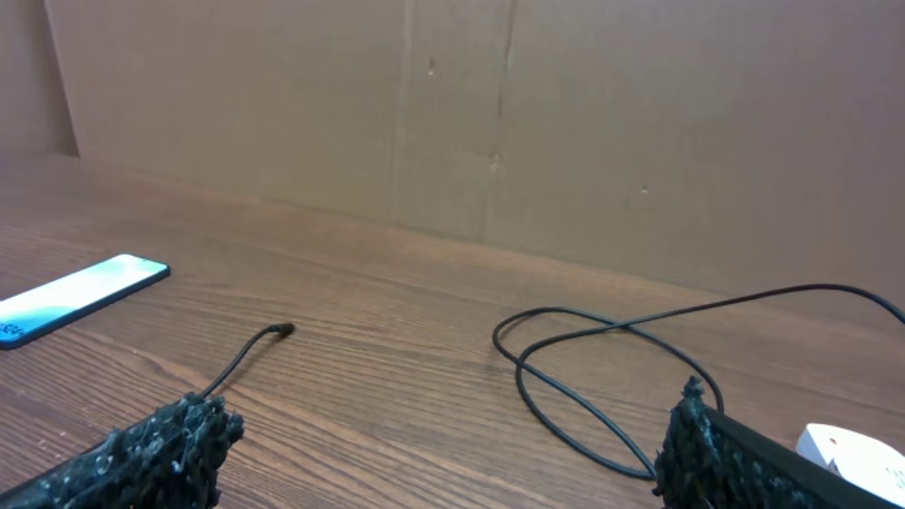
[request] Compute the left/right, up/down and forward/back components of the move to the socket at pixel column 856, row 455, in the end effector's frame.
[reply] right 27.7 centimeters, down 18.5 centimeters, forward 15.6 centimeters
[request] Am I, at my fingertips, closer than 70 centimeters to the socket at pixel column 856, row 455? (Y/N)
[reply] Y
